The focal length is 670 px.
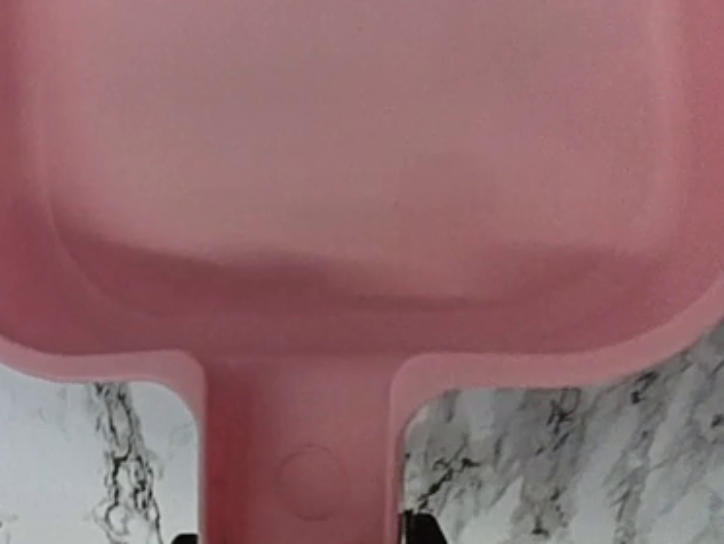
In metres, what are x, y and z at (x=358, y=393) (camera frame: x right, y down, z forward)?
(0.000, 0.013, 0.071)

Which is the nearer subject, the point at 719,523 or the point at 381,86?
the point at 381,86

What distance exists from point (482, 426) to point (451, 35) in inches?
3.35

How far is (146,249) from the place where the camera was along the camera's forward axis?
116 millimetres

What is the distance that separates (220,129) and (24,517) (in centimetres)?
16.0

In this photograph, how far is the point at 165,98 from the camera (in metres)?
0.115

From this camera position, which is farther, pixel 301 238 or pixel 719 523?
pixel 719 523

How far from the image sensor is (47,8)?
4.55 inches

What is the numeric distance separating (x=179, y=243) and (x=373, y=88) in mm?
43

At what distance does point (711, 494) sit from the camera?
0.141 metres

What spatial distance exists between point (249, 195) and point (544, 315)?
0.175 ft

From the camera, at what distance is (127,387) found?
16.7 cm

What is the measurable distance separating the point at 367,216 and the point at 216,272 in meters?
0.028

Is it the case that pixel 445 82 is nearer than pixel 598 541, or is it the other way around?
pixel 445 82

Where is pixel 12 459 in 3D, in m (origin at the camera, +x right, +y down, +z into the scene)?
(-0.108, 0.061, 0.187)

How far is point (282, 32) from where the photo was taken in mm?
111

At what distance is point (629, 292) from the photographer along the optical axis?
0.102 metres

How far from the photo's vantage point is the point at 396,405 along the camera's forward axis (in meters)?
0.071

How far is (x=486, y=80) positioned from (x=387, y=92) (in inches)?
0.66

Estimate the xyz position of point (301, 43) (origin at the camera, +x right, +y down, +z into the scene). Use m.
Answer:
(-0.010, -0.039, 0.111)

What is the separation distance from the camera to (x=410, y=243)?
110 millimetres
